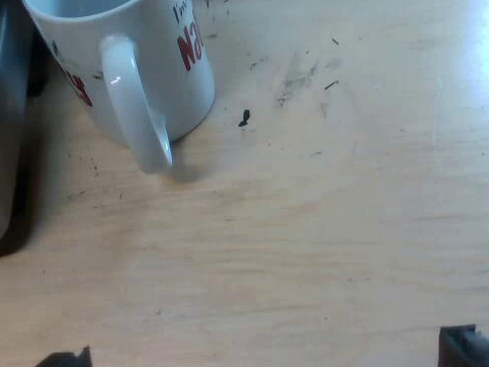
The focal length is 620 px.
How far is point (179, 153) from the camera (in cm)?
36.9
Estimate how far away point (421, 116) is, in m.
0.351
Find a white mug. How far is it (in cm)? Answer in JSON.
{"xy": [129, 51], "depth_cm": 29.8}
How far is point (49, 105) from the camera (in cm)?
40.9
